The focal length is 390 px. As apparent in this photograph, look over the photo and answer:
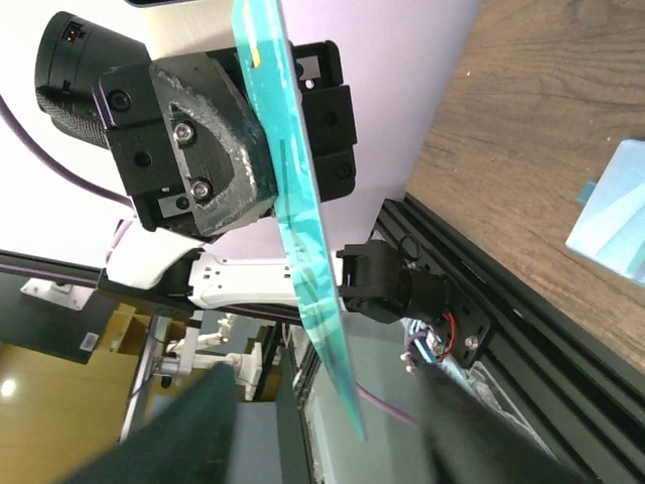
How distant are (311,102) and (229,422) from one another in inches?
5.43

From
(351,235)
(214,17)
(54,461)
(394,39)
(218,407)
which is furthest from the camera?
(54,461)

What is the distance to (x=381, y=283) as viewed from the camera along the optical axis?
0.448 metres

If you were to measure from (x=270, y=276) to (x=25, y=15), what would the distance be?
1.522 ft

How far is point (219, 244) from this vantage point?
2.463ft

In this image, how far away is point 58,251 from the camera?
713mm

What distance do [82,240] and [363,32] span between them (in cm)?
61.6

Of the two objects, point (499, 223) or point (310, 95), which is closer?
point (310, 95)

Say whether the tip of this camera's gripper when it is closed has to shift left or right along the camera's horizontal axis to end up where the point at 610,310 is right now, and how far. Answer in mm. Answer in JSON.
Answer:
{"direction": "right", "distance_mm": 233}

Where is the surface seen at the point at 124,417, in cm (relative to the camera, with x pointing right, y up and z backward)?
(-37.5, -33.7, -74.5)

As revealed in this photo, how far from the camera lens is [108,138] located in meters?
0.151

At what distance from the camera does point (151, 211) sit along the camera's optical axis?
6.77 inches

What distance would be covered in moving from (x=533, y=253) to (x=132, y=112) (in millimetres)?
390

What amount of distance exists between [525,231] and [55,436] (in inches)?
151.21

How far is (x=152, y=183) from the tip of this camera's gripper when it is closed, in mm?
114

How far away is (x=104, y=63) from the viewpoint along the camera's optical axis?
20.2cm

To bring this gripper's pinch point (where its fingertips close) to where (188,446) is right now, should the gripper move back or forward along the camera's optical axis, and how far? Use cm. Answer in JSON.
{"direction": "back", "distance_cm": 3.2}

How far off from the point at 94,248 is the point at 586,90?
77.5cm

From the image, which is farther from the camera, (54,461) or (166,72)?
(54,461)

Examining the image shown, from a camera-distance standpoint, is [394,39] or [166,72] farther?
[394,39]

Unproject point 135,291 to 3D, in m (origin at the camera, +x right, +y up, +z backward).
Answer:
(-0.214, -0.058, -0.453)

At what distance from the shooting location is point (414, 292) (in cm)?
47.9

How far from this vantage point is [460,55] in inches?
24.84

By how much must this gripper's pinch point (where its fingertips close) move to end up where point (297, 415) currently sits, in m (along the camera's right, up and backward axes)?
(-0.061, -0.422, -0.932)

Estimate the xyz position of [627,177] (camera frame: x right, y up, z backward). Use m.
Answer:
(0.241, 0.050, -0.305)

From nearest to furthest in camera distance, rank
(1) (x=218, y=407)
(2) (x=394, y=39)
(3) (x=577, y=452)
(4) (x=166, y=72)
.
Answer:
(1) (x=218, y=407), (4) (x=166, y=72), (3) (x=577, y=452), (2) (x=394, y=39)

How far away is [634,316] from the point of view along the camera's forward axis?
29.6 centimetres
